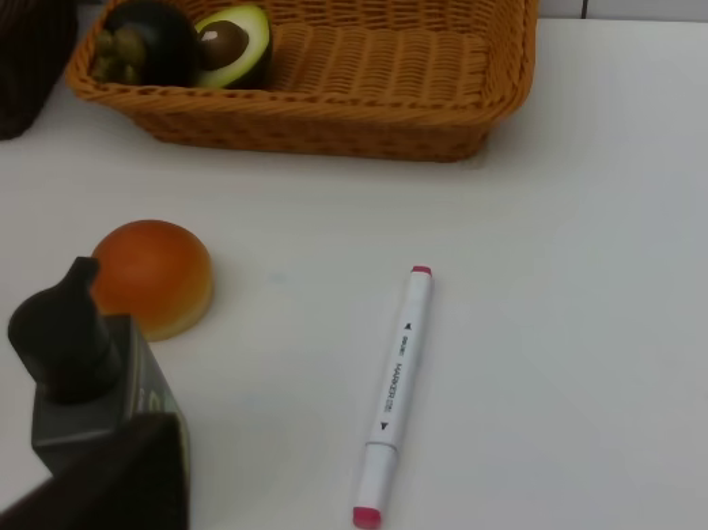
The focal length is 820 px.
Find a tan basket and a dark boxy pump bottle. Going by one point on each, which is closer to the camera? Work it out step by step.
Tan basket: pixel (402, 56), depth: about 63.5 cm
Dark boxy pump bottle: pixel (91, 366), depth: about 31.4 cm
Comparison: 31.4 < 63.5
Closer: dark boxy pump bottle
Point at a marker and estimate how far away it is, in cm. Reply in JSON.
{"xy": [387, 430], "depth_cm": 40.5}
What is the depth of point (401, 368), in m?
0.434
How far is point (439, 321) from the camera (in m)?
0.467
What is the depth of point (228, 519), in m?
0.393
